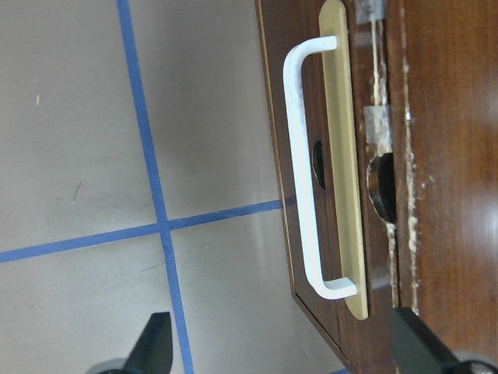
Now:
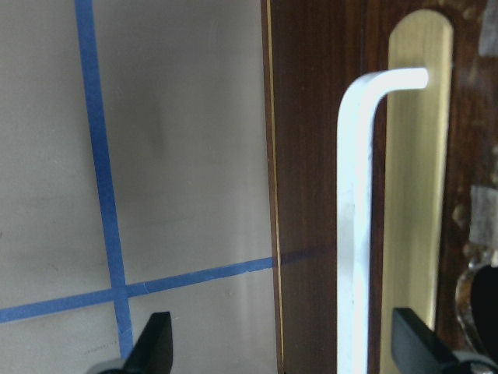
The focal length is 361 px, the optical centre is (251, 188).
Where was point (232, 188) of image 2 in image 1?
[242, 145]
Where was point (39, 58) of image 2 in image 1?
[98, 58]
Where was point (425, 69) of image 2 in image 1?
[334, 36]
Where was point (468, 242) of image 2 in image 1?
[366, 144]
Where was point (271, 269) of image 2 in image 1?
[279, 210]
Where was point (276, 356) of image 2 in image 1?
[289, 281]
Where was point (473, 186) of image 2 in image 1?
[364, 107]
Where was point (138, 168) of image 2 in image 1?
[171, 133]
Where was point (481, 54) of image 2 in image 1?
[357, 23]
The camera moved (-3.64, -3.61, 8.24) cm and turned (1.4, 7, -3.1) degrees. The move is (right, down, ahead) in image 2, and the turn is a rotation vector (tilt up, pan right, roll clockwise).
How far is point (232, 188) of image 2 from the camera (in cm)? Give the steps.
In image 1: (242, 145)
Lens distortion: small
Corrected for the turn = (242, 145) rotated by (-1.4, -7, 3.1) degrees = (200, 152)
Parallax in y = 152 − 188 = -36 px
Pixels from centre = 152 − 188 = -36 px
Depth = (focal length × move down − pixels from centre × move ahead) / parallax = (361 × (-3.61) − (-36) × 8.24) / (-36) = (-1303.21 − (-296.64)) / (-36) = -1006.57 / (-36) = 28.0 cm
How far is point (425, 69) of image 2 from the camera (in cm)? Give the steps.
In image 1: (334, 36)
Lens distortion: small
Corrected for the turn = (334, 36) rotated by (-1.4, -7, 3.1) degrees = (296, 53)
Parallax in x = 296 − 425 = -129 px
Pixels from centre = 296 − 251 = 45 px
Depth = (focal length × move right − pixels from centre × move ahead) / parallax = (361 × (-3.64) − 45 × 8.24) / (-129) = (-1314.04 − 370.8) / (-129) = -1684.84 / (-129) = 13.1 cm
